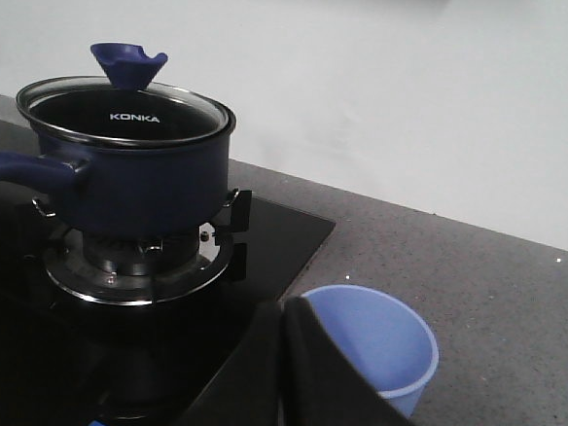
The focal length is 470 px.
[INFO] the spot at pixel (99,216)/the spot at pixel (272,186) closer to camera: spot at pixel (99,216)
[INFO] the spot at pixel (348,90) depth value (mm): 607
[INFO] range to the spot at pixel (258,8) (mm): 607
